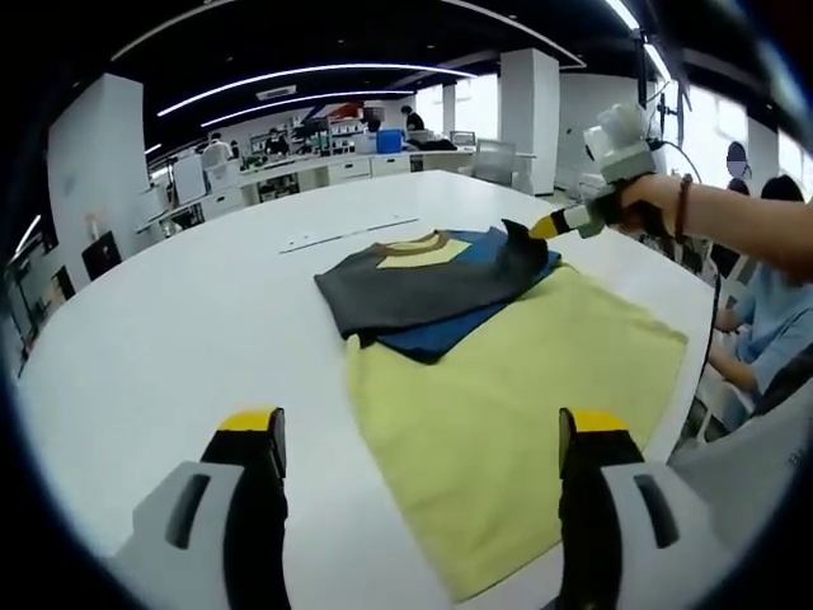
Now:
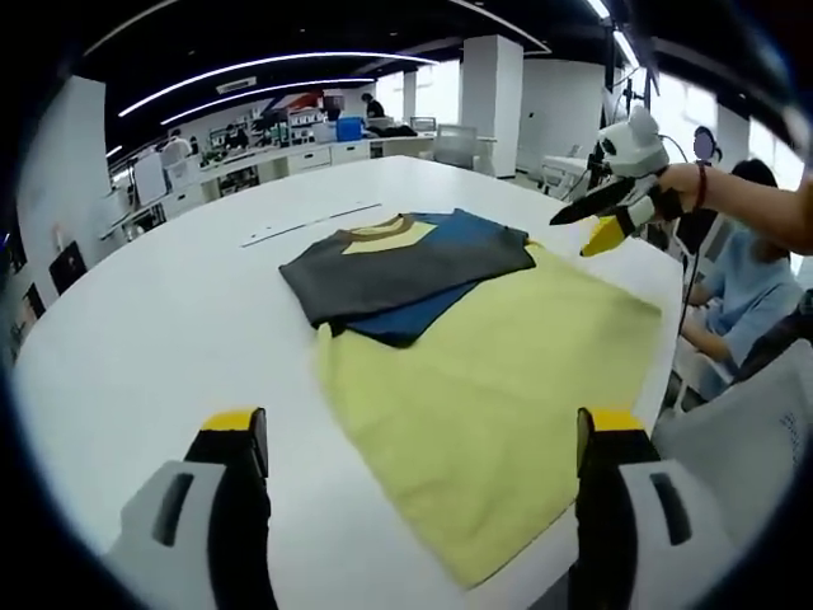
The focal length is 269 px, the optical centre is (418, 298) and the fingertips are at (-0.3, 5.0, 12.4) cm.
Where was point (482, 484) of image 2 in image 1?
[490, 498]
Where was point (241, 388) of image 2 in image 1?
[266, 391]
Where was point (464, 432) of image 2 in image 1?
[479, 449]
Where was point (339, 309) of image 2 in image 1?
[370, 322]
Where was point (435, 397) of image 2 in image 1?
[455, 413]
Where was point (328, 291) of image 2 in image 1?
[360, 304]
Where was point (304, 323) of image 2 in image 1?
[334, 333]
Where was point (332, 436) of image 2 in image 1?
[353, 445]
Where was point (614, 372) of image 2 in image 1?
[633, 397]
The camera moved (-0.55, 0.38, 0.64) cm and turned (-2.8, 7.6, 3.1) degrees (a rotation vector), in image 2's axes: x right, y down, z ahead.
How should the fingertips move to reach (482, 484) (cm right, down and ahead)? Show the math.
Match in image 1: (490, 498)
Lens distortion: too large to triangulate
Depth ≈ 13.5 cm
Right of the camera ≈ 4.0 cm
Down from the camera ≈ 11.6 cm
Offset = (right, down, depth) − fingertips = (4.0, 11.6, 13.5) − (-0.3, 5.0, 12.4) = (4.3, 6.6, 1.1) cm
Would the fingertips close on that exact spot? no
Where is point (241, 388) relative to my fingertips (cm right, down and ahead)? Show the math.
Match in image 1: (266, 391)
Lens distortion: too large to triangulate
Depth ≈ 18.3 cm
Right of the camera ≈ -15.1 cm
Down from the camera ≈ 7.7 cm
Offset = (right, down, depth) − fingertips = (-15.1, 7.7, 18.3) − (-0.3, 5.0, 12.4) = (-14.8, 2.7, 5.9) cm
Would the fingertips close on that exact spot? no
